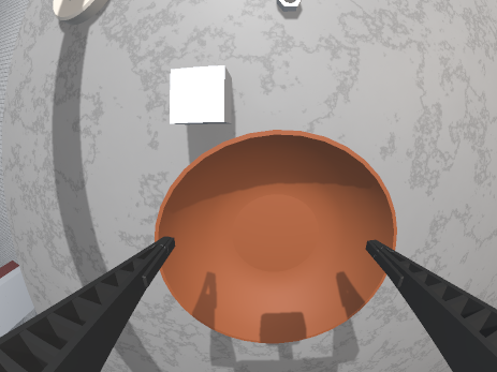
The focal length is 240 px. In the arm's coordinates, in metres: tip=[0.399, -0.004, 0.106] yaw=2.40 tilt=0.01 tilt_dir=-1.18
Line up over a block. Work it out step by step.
Block: at (201, 95)
Spot straight below the gripper: (268, 201)
Error right in the picture ≈ -0.049 m
Error up in the picture ≈ 0.082 m
Picture right, in the arm's axes = (cos(yaw), sin(yaw)) = (cos(2.40), sin(2.40)) = (-0.737, 0.675)
Picture up, in the arm's axes = (-sin(yaw), cos(yaw)) = (-0.675, -0.737)
Move = error right × picture right + error up × picture up = -0.049 × (-0.737, 0.675) + 0.082 × (-0.675, -0.737) = (-0.019, -0.094) m
Target = tip + move = (0.399, -0.004) + (-0.019, -0.094) = (0.380, -0.098) m
Distance to move = √((-0.019)² + (-0.094)²) = 0.096 m
Already lined up (within 0.02 m)? 0.096 ≥ 0.02, so no
